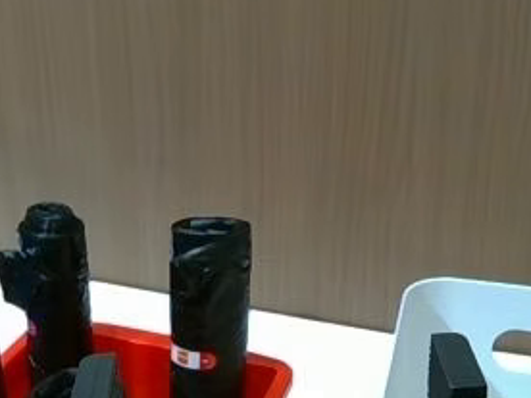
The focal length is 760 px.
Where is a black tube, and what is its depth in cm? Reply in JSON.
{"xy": [212, 248], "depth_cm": 41.2}
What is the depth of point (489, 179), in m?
0.560
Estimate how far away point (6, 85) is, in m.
0.664
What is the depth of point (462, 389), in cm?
14.4
